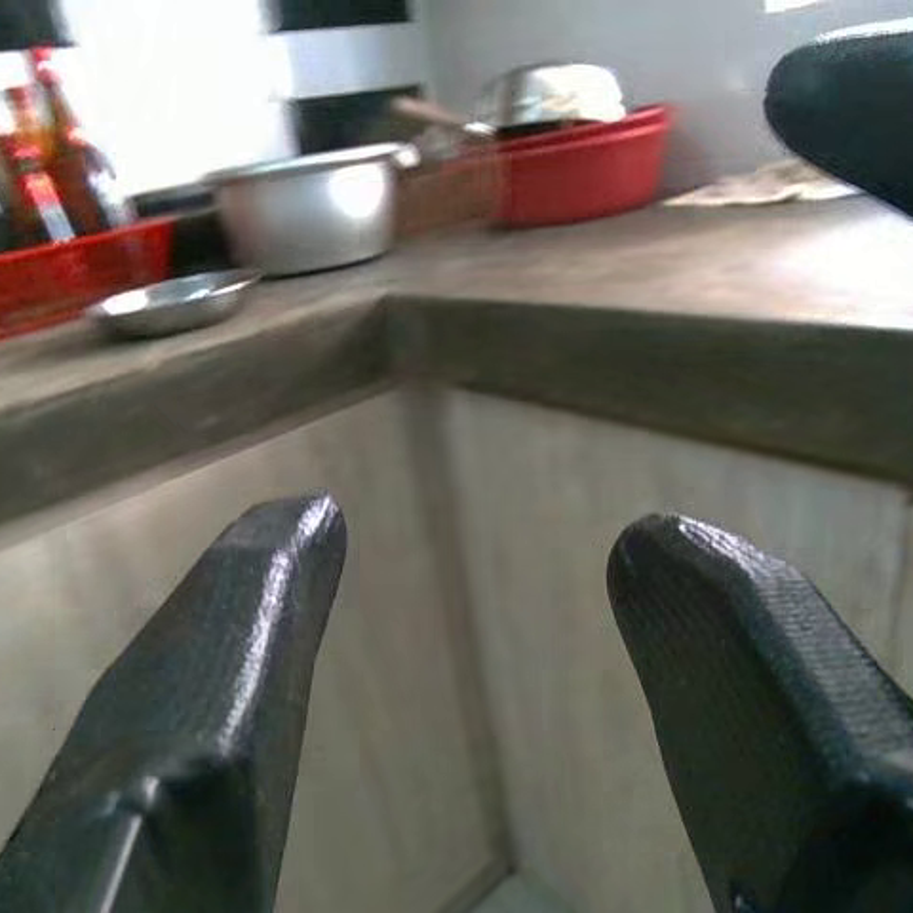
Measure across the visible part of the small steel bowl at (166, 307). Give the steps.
Real size ≈ 13.9 cm
Edge pixels: (97, 323), (246, 290)
Size in the image = √((246 - 97)² + (323 - 290)²) = 153 px
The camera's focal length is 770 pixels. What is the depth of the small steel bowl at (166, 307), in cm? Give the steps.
Depth = focal length × real size / size in the image = 770 × 13.9 / 153 = 70.0 cm
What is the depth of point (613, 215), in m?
0.929
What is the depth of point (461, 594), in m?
0.849
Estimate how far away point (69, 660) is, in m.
0.597
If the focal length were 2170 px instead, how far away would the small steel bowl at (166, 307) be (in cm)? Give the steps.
Depth = focal length × real size / size in the image = 2170 × 13.9 / 153 = 197.1 cm
